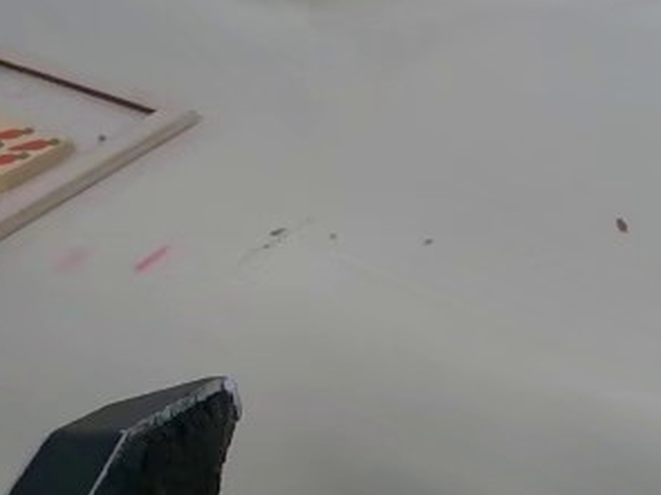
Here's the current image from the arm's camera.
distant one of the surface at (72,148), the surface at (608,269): surface at (72,148)
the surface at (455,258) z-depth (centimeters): 21.6
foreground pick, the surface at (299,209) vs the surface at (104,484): surface at (104,484)
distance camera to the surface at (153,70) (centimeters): 31.1
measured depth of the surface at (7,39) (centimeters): 33.5
